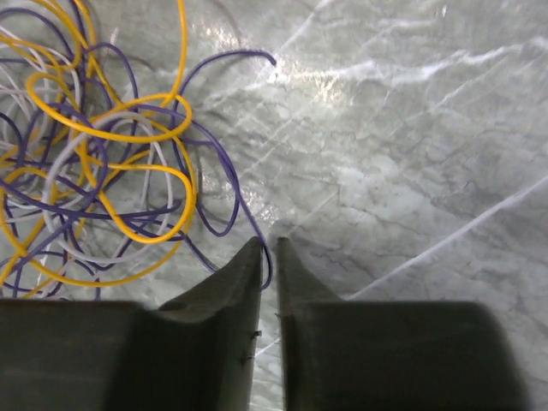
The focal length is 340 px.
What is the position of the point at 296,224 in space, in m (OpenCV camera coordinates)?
(0.007, 0.010, 0.154)

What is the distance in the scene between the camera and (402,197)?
0.456 feet

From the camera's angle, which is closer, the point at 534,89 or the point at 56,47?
the point at 534,89

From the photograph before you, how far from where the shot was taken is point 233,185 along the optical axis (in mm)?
159

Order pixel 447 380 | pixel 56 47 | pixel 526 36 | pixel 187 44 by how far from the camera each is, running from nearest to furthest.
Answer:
pixel 447 380, pixel 526 36, pixel 187 44, pixel 56 47

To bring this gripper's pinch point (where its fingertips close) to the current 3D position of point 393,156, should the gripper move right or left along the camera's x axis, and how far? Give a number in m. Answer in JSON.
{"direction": "right", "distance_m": 0.052}

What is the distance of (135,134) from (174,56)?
0.04m

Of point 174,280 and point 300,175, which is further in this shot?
point 174,280

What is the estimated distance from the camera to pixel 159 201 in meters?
0.17

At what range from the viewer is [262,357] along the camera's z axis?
6.74 inches

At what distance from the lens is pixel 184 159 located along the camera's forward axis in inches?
6.46

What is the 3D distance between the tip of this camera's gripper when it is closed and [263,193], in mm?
24

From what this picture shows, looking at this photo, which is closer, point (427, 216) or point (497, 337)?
point (497, 337)

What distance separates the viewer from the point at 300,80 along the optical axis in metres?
0.14

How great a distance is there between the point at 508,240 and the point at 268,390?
5.26 inches

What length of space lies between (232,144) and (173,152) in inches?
1.27

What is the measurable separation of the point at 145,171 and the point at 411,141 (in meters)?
0.13

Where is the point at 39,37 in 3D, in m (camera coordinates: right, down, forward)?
(-0.129, -0.089, 0.178)

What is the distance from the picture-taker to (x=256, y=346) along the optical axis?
0.17 meters

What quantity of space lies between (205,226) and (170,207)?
2.1cm

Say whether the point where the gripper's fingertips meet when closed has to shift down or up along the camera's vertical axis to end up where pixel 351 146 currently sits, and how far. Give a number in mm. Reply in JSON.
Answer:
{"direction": "up", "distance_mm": 42}

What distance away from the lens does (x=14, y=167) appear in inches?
7.16

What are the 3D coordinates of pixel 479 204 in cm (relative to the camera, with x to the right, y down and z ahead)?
(7.8, 0.0, 13.1)

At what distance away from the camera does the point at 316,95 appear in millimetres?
142

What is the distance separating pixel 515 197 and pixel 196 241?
0.14m

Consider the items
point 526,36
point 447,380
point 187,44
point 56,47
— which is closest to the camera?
point 447,380

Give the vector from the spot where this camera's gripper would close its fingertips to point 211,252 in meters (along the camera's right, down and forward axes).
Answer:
(-0.029, 0.006, 0.020)
